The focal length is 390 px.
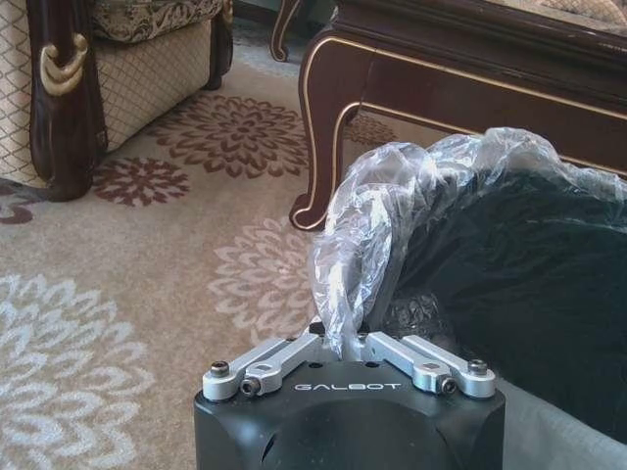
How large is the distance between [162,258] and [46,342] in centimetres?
23.5

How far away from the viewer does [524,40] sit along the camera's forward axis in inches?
23.08

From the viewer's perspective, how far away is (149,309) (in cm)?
64.2

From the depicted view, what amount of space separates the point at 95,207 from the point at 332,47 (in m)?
0.579

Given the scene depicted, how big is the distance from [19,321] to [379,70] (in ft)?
2.294

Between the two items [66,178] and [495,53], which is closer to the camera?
[495,53]

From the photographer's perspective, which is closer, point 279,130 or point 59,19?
point 59,19

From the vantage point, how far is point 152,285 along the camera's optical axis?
2.245ft

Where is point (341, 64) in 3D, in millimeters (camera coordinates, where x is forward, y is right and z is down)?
(671, 46, -307)

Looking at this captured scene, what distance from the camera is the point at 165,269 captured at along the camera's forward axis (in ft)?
2.353

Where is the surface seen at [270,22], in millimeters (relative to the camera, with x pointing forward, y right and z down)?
(2510, -288, -1424)

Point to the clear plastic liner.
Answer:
(391,195)

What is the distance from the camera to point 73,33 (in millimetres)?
665

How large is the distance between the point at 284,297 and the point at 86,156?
503mm

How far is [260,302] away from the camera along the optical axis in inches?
27.76

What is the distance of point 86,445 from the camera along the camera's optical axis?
0.471m

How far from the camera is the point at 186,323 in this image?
0.637 metres

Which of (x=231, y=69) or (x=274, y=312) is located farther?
(x=231, y=69)
